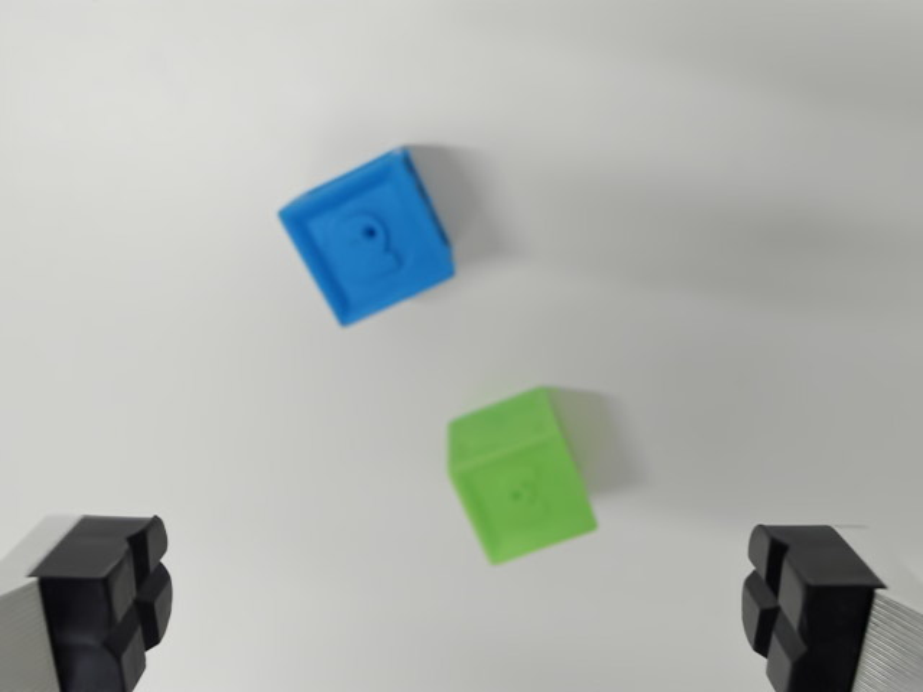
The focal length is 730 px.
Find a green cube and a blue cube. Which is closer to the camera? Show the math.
Green cube: pixel (514, 475), depth: about 33.0 cm
Blue cube: pixel (367, 234), depth: about 29.5 cm
Compare the depths: 29.5 < 33.0
Answer: blue cube
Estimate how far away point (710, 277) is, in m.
0.354
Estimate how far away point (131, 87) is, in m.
0.320
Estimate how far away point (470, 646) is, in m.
0.422
